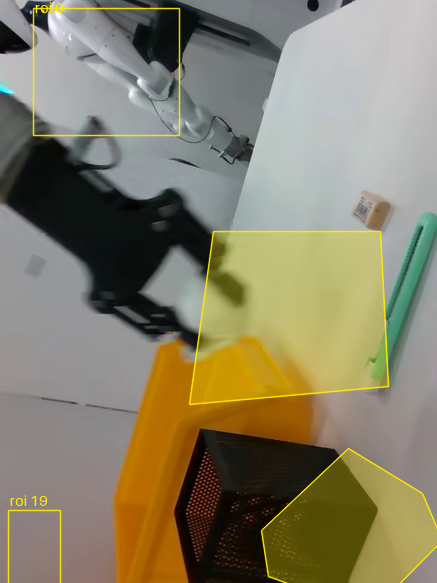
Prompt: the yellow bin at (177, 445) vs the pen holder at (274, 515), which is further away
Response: The yellow bin.

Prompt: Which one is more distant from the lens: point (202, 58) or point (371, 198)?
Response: Point (202, 58).

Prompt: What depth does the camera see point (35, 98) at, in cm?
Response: 245.3 centimetres.

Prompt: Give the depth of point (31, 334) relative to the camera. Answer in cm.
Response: 83.9 centimetres.

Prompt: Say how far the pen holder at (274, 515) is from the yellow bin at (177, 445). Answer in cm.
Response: 10.5 centimetres.

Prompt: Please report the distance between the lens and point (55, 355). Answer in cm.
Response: 85.3 centimetres.

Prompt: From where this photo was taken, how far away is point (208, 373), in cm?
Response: 55.3 centimetres.

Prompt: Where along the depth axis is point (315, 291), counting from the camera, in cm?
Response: 51.3 centimetres.

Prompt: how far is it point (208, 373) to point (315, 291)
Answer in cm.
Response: 13.4 centimetres.

